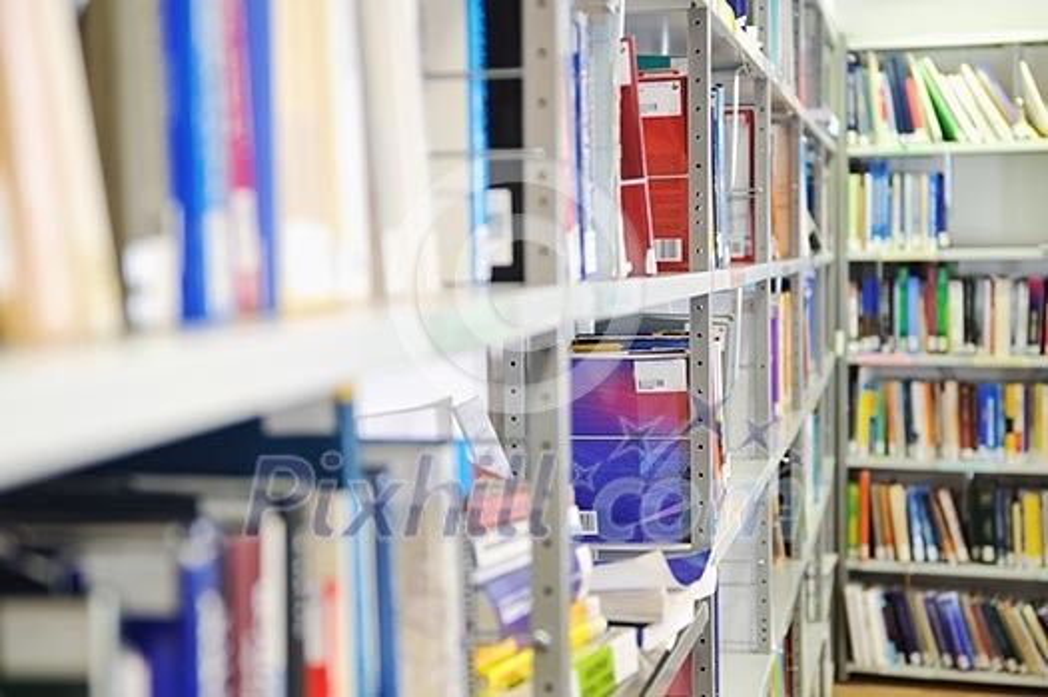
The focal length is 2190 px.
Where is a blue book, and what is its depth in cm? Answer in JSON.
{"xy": [362, 564], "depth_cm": 221.8}
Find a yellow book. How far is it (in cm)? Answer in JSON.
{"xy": [527, 660], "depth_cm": 267.8}
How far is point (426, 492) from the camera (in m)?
2.33
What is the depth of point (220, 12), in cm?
209.0
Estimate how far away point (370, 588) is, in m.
2.23
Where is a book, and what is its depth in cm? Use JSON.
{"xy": [633, 166], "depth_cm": 304.1}
